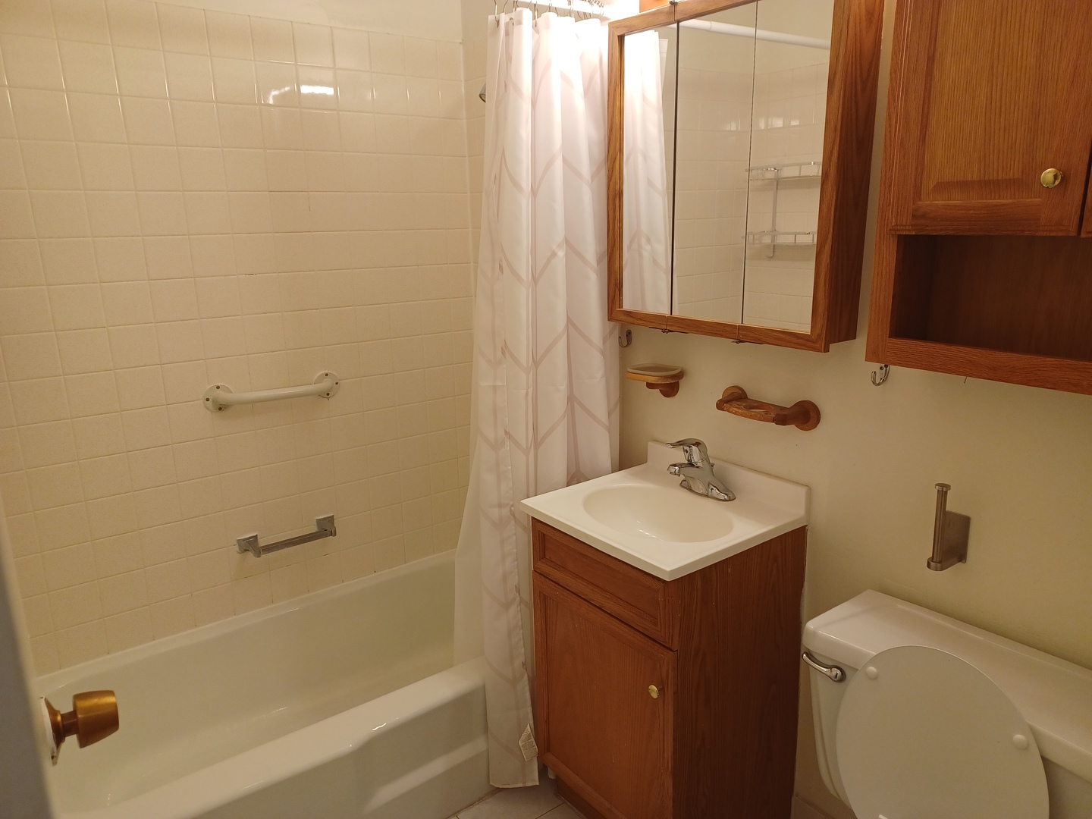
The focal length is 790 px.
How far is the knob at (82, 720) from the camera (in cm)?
81.0
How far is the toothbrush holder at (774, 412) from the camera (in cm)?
174.9
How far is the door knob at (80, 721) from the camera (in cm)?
81.0
